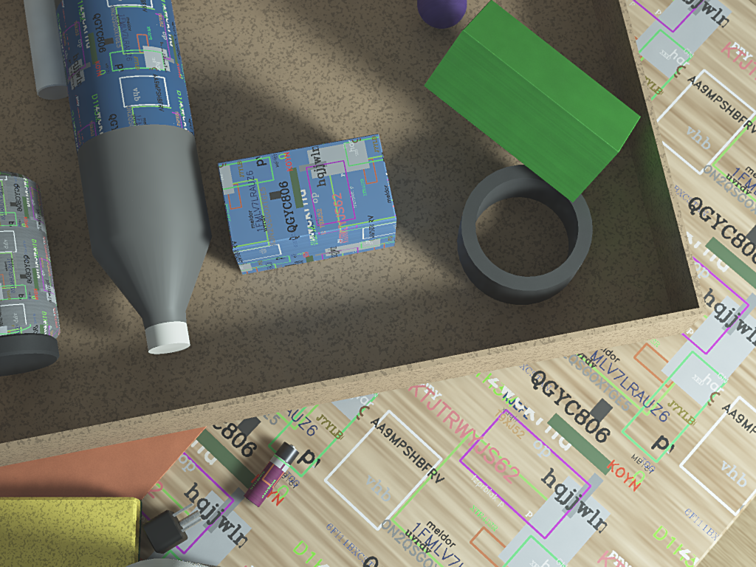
Operator: Based on this photo, what's the distance between the box located at (308, 204) and the block located at (532, 101)?
Robot: ~17.5 cm
Operator: What's the z-distance of the bottle located at (136, 156) from the camera?
Robot: ~90.6 cm
Operator: What is the distance between the camera and the charger located at (169, 529)?
Robot: ~90.6 cm
Operator: what depth is the box located at (308, 204) at
Robot: ~91.2 cm
